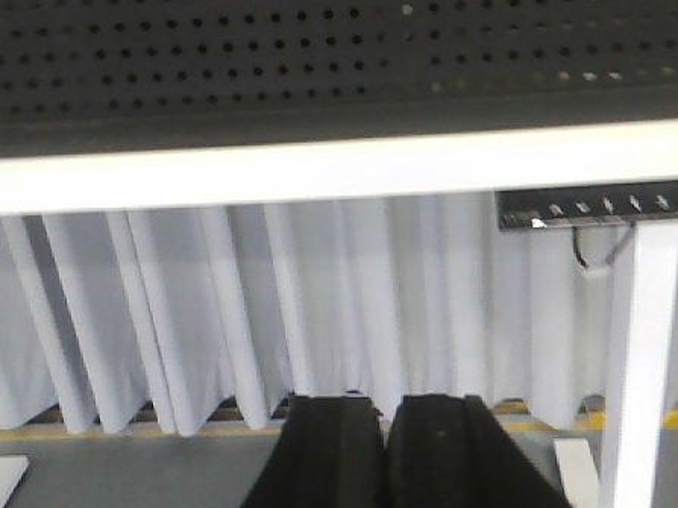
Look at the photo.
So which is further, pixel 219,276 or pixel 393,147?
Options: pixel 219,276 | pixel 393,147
pixel 219,276
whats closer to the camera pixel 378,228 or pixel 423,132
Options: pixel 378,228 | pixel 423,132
pixel 423,132
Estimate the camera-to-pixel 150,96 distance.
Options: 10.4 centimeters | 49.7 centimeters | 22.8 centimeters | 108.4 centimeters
49.7 centimeters
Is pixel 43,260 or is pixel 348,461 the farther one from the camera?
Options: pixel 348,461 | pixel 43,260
pixel 43,260
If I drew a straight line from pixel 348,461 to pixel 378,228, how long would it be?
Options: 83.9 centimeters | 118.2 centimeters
118.2 centimeters
